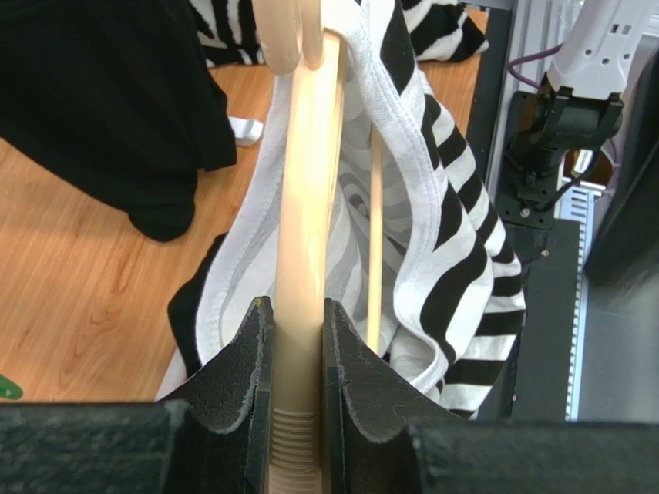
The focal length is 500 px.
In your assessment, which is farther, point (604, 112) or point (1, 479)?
point (604, 112)

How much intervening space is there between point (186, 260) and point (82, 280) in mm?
125

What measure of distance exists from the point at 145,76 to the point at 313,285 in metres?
0.41

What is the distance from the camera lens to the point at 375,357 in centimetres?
9.7

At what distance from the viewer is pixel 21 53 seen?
408 millimetres

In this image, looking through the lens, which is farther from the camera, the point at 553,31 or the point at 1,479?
the point at 553,31

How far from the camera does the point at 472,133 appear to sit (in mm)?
676

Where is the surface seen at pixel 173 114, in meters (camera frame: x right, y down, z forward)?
(-0.159, -0.134, 0.498)

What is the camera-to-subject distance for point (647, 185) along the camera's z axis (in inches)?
5.95

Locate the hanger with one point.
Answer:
[311,176]

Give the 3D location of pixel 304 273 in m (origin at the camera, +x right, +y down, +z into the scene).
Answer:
(-0.007, 0.007, 0.124)

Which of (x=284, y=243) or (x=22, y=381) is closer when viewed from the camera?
(x=284, y=243)

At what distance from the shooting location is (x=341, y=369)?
0.09 metres

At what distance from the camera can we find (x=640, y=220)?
14.4 centimetres

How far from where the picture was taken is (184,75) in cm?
46.9

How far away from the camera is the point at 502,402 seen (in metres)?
0.54

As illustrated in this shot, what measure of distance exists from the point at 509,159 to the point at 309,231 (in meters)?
0.58

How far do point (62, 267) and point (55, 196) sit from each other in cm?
10.2

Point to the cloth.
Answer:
(435, 211)
